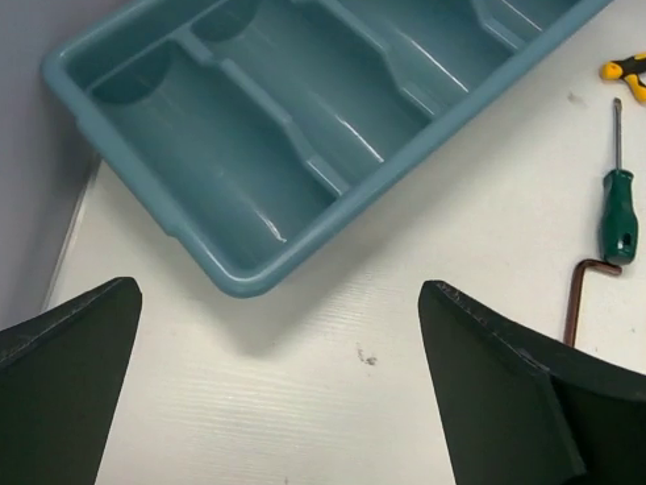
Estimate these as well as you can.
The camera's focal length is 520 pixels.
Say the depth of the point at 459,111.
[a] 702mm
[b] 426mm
b
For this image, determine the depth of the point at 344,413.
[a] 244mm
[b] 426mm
b
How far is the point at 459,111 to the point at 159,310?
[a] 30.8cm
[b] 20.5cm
a
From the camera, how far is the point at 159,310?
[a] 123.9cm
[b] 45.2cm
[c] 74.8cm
b
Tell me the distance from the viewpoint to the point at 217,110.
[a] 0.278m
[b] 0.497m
b
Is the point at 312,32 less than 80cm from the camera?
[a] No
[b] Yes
b
